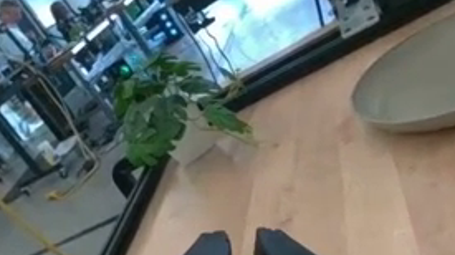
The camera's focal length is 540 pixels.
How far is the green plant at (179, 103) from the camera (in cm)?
65.2
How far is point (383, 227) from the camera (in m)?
0.359
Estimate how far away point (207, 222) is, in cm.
50.9
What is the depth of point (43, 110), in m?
3.752
